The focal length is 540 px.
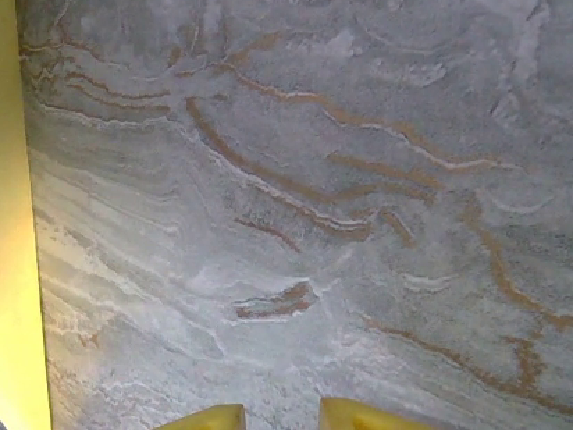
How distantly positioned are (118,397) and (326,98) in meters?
0.118

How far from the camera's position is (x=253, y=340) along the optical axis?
12.6cm

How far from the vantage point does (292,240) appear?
114 millimetres

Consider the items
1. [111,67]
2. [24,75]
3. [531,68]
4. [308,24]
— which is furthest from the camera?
[24,75]

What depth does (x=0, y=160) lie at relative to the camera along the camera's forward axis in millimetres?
165

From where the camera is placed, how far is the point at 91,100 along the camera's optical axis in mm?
147

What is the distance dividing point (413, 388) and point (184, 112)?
0.078 m

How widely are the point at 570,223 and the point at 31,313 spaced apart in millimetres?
168

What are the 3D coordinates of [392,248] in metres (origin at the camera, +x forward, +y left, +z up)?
(0.100, -0.019, -0.006)

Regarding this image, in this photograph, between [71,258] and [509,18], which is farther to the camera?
[71,258]

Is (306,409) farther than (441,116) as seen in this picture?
Yes

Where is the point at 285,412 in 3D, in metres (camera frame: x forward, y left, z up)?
(0.124, 0.000, -0.045)

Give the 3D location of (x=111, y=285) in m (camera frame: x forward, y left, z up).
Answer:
(0.157, 0.051, -0.021)

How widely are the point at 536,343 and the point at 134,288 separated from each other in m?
0.104

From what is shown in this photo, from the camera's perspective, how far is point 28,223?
0.177 metres

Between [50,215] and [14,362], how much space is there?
2.08 inches

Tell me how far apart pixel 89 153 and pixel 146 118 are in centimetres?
2.8

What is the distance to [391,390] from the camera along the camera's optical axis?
0.106m

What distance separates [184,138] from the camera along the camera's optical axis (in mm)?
128

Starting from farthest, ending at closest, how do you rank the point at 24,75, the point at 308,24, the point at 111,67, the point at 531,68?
the point at 24,75, the point at 111,67, the point at 308,24, the point at 531,68

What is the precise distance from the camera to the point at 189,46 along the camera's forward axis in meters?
0.121

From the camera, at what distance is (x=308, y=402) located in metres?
0.119

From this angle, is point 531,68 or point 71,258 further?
point 71,258
